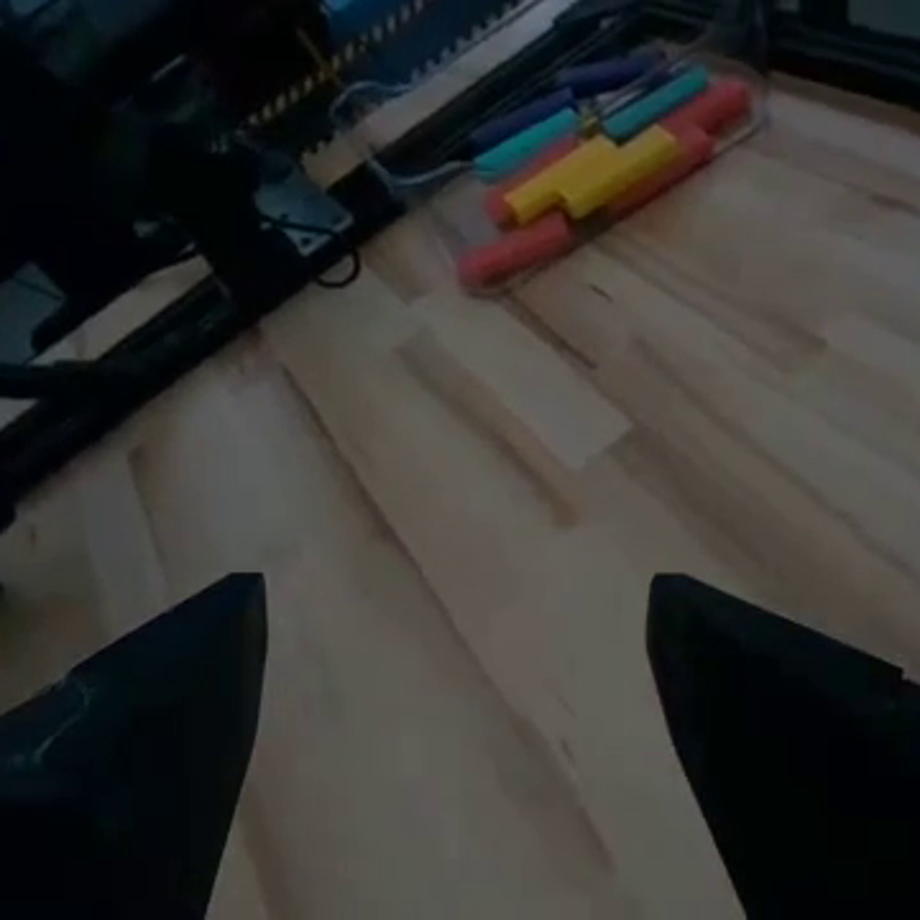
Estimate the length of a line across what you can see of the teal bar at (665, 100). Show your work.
Physical size ≈ 7.8 cm
Edges: (609, 134), (706, 76)
Size in the image = sqrt((706 - 609)^2 + (134 - 76)^2) = 113 px
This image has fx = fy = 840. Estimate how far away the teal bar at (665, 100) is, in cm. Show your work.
Distance = focal length * physical size / size in the image = 840 * 7.8 / 113 = 58.0 cm
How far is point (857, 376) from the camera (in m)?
0.392
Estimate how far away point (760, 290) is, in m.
0.451
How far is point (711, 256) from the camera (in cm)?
48.2
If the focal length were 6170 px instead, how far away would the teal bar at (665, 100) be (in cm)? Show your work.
Distance = focal length * physical size / size in the image = 6170 * 7.8 / 113 = 425.9 cm
